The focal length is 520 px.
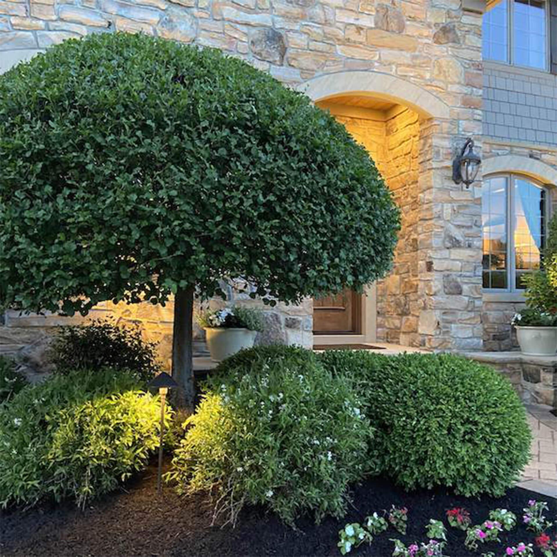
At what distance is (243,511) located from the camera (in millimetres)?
2203

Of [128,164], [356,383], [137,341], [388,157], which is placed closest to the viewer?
[128,164]

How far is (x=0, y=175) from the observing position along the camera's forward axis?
201cm

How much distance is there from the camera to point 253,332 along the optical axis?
419cm

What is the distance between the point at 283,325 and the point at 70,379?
241cm

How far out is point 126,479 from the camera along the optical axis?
247 centimetres

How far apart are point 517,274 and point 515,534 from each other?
15.7 feet

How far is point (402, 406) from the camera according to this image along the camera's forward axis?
254 centimetres

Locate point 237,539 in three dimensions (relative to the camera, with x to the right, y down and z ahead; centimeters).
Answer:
(-16, 103, 204)

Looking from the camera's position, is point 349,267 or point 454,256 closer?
point 349,267

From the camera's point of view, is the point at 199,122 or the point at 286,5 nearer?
the point at 199,122

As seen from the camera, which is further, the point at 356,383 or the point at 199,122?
the point at 356,383

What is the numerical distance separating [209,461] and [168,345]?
2287 millimetres

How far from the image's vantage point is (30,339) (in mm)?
4109

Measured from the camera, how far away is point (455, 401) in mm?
2514

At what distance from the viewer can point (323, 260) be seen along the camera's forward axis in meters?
2.24

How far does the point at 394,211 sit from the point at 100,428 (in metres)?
1.75

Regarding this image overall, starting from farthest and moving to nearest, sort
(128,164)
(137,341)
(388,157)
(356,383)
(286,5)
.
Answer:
1. (388,157)
2. (286,5)
3. (137,341)
4. (356,383)
5. (128,164)

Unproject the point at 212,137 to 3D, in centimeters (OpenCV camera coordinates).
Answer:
(-26, -56, 205)

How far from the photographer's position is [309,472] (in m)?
2.11

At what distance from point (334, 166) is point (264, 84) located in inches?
19.8

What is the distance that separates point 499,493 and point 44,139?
2581 millimetres

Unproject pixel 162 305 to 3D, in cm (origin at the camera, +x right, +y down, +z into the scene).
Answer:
(-51, 12, 227)
